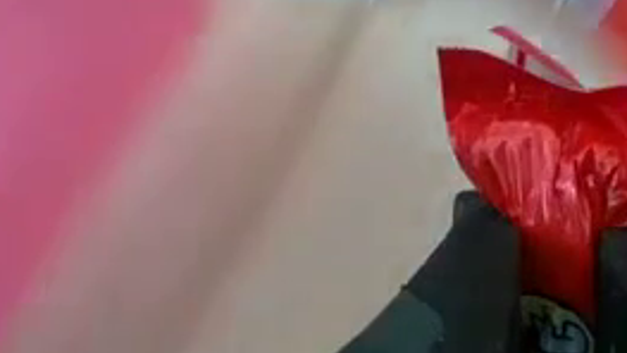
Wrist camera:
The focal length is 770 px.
(1) distance from the wrapper @ (x=554, y=258) to the point at (x=96, y=122)? Give it in m. Roughly is fine.
Solution: 0.20 m
(2) What's the distance from my viewpoint to the point at (x=122, y=251)? Give it in m. Roughly is fine.
Solution: 0.26 m
(3) Please give distance of the point at (x=406, y=53) from the point at (x=196, y=144). Give it in m. Roughly is fine.
Solution: 0.07 m
(4) I'd like the distance from the camera to the wrapper @ (x=554, y=258). Give it in m. Roughly is fine.
Solution: 0.09 m
